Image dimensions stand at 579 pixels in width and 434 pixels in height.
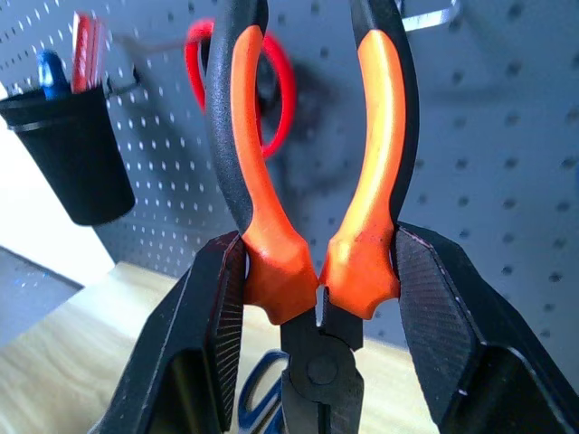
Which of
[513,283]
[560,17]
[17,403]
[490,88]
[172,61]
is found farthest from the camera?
[17,403]

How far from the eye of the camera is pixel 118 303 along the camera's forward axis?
0.51 meters

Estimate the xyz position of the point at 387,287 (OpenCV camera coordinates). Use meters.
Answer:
(0.026, 0.018, 0.091)

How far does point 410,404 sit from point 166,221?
1.068 ft

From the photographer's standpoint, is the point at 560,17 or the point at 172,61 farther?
the point at 172,61

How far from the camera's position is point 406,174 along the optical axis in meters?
0.09

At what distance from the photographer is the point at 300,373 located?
93 millimetres

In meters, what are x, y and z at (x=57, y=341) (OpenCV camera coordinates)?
(-0.317, 0.173, 0.482)

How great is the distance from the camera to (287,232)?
0.09m

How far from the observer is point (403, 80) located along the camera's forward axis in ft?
0.31

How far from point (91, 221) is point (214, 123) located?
0.28 metres

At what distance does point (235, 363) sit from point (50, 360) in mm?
499

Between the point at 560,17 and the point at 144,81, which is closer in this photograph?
the point at 560,17

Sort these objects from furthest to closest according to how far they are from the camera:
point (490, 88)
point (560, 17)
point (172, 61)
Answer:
point (172, 61)
point (490, 88)
point (560, 17)

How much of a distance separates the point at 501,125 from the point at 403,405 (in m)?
0.22

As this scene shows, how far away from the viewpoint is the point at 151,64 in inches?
11.84

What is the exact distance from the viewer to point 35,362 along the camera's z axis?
1.512 ft

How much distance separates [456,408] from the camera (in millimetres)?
66

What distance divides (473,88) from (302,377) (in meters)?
0.17

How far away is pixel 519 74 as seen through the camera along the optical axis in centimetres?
16.7

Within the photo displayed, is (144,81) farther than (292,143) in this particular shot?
Yes

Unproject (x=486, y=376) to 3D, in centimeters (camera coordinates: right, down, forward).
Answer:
(3.5, 2.8, 6.2)

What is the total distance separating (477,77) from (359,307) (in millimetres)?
147
